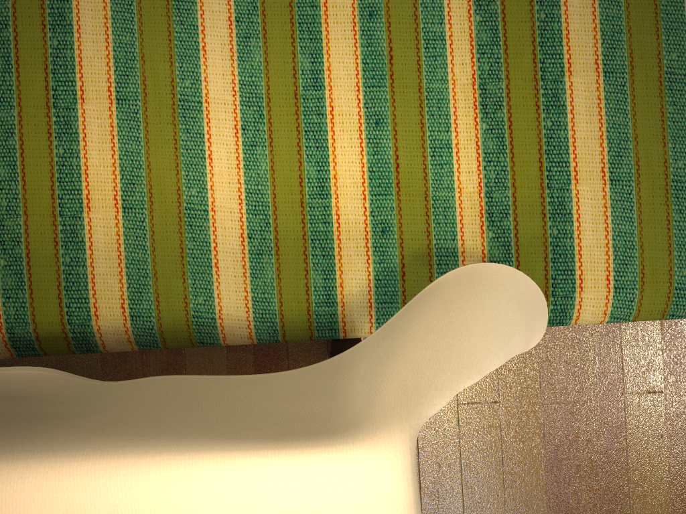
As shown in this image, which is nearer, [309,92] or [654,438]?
[309,92]

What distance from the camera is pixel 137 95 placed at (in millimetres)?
924

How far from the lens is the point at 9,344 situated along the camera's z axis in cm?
94

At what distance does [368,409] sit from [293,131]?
1.66 ft

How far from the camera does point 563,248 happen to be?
0.93 m

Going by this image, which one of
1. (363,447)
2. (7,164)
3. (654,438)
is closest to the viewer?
(363,447)

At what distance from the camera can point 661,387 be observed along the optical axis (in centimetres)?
127

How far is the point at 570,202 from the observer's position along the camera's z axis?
928 millimetres

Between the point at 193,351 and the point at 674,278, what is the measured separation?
0.92 meters

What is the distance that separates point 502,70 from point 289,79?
33cm

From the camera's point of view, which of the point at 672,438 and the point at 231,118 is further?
the point at 672,438

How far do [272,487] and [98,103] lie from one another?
680mm

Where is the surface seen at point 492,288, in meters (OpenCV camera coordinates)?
(0.18, 0.04, 0.72)

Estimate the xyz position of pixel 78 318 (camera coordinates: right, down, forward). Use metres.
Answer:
(-0.41, 0.10, 0.93)

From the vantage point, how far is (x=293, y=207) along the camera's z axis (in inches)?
36.4

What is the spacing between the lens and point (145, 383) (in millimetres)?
738

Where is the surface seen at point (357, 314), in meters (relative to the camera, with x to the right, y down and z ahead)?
(0.02, 0.09, 0.94)

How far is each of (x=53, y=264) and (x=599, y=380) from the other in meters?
1.09

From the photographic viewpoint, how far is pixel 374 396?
0.58m

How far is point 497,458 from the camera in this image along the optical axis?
1.27 metres

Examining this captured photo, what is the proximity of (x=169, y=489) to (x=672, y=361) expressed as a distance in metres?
1.15

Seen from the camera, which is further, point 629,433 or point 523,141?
point 629,433

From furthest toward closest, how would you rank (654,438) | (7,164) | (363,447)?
(654,438) > (7,164) > (363,447)
